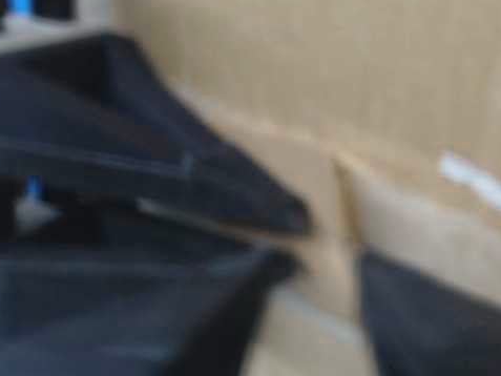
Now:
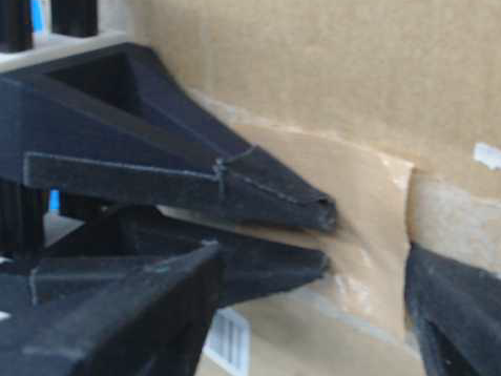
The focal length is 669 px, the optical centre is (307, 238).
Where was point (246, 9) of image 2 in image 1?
[223, 4]
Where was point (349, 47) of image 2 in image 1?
[323, 49]
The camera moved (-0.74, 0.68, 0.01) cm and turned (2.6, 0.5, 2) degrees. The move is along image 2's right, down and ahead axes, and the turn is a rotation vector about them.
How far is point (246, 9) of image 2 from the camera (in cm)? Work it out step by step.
In image 1: (223, 4)
Lens distortion: small
Corrected for the turn = (223, 4) rotated by (-2.6, -0.5, -2) degrees = (211, 40)
Parallax in x = 211 - 246 = -35 px
Pixels from centre = 211 - 307 = -96 px
Depth = (focal length * move right - pixels from centre * move ahead) / parallax = (669 * (-0.74) - (-96) * 0.01) / (-35) = (-495.06 - (-0.96)) / (-35) = -494.1 / (-35) = 14.1 cm
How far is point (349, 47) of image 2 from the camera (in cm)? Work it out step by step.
In image 1: (323, 49)
Lens distortion: small
Corrected for the turn = (323, 49) rotated by (-2.6, -0.5, -2) degrees = (311, 81)
Parallax in x = 311 - 349 = -38 px
Pixels from centre = 311 - 307 = 4 px
Depth = (focal length * move right - pixels from centre * move ahead) / parallax = (669 * (-0.74) - 4 * 0.01) / (-38) = (-495.06 - 0.04) / (-38) = -495.1 / (-38) = 13.0 cm
